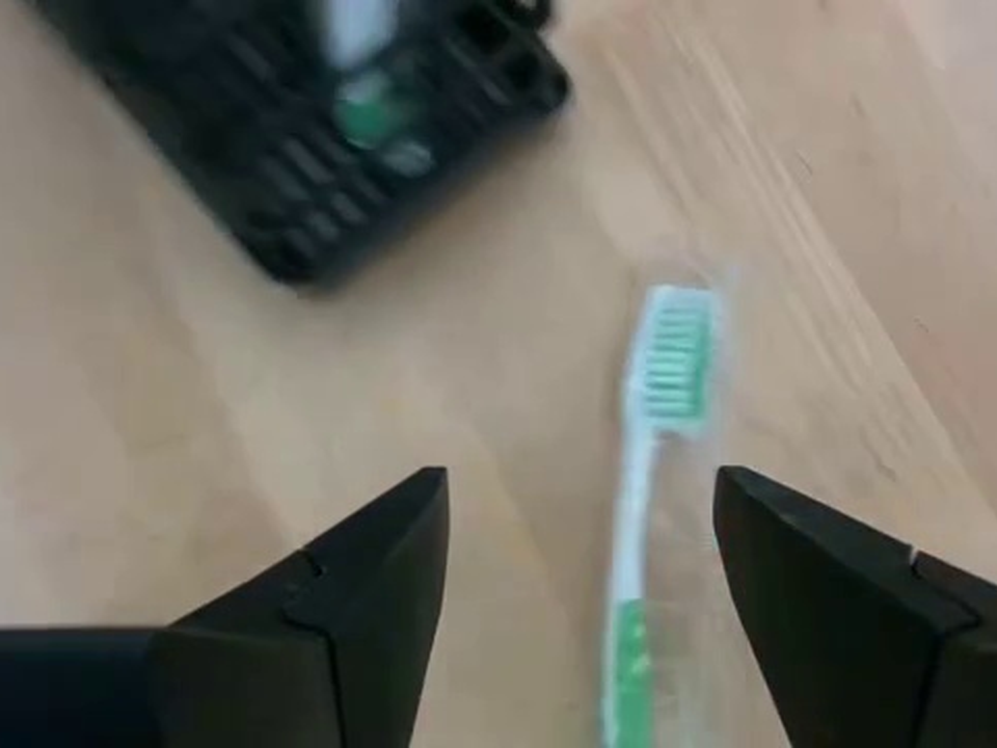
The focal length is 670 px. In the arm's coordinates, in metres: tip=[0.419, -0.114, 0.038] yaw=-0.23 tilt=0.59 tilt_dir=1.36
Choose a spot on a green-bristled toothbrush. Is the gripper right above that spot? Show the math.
Green-bristled toothbrush: at (647, 478)
Spot straight below the gripper: (567, 500)
Offset right in the image ~ 0.017 m
Offset up in the image ~ 0.004 m
Image right, in the arm's axes = (cos(yaw), sin(yaw)) = (cos(-0.23), sin(-0.23)) = (0.974, -0.228)
Image up, in the arm's axes = (-sin(yaw), cos(yaw)) = (0.228, 0.974)
Move = offset right * image right + offset up * image up = 0.017 * (0.974, -0.228) + 0.004 * (0.228, 0.974) = (0.017, 0.000) m
Goal = tip + move = (0.419, -0.114) + (0.017, 0.000) = (0.436, -0.114) m
Distance to move = sqrt(0.017**2 + 0.000**2) = 0.017 m
Lined up (within 0.02 m)? 0.017 < 0.02, so yes
